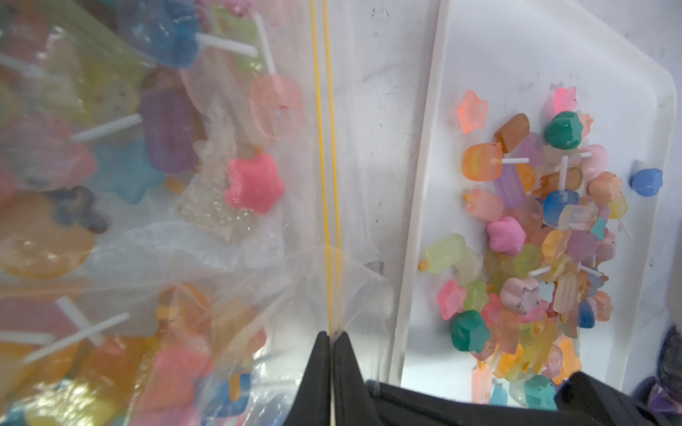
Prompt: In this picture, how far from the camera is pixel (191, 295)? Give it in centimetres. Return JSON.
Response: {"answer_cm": 9.4}

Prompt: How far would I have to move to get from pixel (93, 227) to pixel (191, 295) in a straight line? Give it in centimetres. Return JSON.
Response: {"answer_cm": 4.0}

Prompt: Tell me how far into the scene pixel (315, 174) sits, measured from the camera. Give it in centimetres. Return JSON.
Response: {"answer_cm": 11.0}

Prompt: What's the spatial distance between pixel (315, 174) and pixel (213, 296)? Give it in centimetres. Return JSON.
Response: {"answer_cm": 6.4}

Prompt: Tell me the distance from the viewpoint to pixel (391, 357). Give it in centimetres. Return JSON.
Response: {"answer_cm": 13.7}

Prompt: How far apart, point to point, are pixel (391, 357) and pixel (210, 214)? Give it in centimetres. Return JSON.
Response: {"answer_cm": 12.0}

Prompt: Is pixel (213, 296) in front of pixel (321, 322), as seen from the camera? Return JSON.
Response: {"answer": true}

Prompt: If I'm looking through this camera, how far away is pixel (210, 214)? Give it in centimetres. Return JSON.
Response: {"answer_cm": 9.4}

